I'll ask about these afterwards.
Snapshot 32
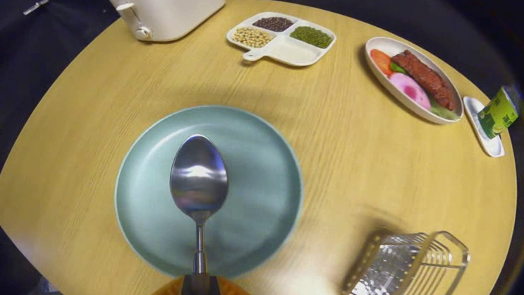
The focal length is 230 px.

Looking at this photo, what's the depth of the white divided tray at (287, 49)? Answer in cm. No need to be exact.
34

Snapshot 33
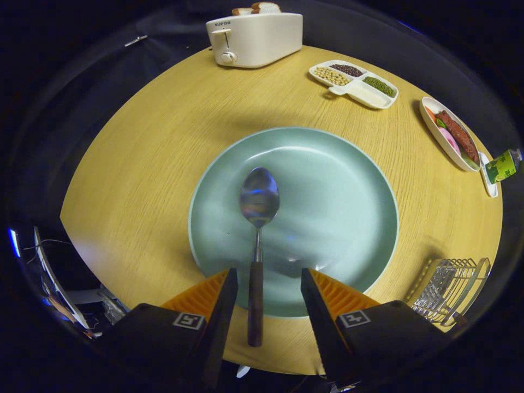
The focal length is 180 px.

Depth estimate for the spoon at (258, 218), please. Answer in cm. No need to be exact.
16

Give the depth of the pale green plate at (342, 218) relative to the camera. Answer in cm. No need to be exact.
16

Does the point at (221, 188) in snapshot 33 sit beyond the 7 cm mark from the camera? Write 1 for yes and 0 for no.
1

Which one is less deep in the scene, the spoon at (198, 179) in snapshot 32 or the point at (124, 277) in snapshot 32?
spoon at (198, 179) in snapshot 32

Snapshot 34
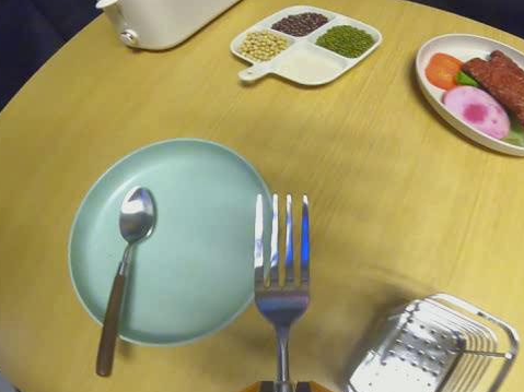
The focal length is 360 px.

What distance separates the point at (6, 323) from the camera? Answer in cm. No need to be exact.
31

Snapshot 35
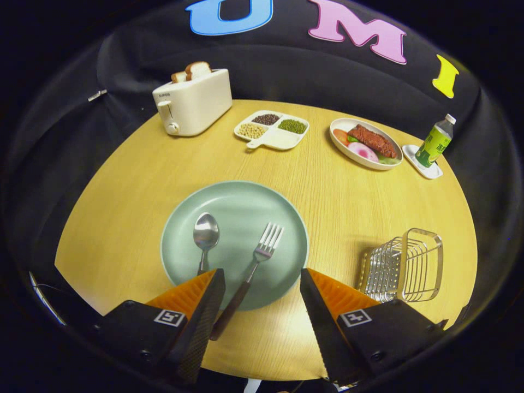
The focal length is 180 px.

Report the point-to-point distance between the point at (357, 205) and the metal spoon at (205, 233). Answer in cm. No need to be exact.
25

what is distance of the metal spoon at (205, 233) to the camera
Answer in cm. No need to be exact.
24

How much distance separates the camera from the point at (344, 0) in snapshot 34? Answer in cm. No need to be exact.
50

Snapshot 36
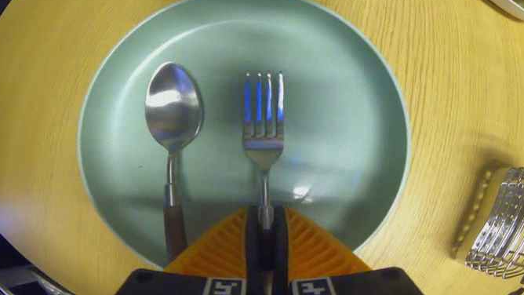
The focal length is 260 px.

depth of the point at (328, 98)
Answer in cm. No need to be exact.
15

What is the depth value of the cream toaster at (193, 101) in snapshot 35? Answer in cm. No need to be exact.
33

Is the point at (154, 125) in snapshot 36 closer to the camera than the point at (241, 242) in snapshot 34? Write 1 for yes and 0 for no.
1

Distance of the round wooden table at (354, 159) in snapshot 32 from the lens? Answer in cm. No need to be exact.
26

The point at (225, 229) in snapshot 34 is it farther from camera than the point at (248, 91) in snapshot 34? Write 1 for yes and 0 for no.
0

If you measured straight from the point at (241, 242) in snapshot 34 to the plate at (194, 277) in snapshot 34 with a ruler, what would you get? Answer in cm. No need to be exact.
5

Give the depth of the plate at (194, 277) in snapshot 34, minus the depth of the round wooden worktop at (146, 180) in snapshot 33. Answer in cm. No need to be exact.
10

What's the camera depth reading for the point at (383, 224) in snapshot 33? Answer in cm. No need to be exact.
15

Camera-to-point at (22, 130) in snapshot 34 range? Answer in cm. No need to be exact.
45

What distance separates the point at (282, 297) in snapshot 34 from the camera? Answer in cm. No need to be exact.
15

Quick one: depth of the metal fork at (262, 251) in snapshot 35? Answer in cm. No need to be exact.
23

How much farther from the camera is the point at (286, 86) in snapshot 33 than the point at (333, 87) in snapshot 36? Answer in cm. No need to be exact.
8

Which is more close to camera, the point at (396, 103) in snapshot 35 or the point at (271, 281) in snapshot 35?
point at (271, 281) in snapshot 35

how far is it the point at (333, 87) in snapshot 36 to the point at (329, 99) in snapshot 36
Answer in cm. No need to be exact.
1

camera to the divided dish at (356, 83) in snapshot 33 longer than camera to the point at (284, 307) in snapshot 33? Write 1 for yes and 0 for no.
1

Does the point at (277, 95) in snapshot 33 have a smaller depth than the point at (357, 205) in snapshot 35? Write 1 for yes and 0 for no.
1

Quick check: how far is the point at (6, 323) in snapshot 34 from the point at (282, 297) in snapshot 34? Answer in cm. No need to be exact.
37

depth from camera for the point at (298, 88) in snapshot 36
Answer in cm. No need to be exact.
16

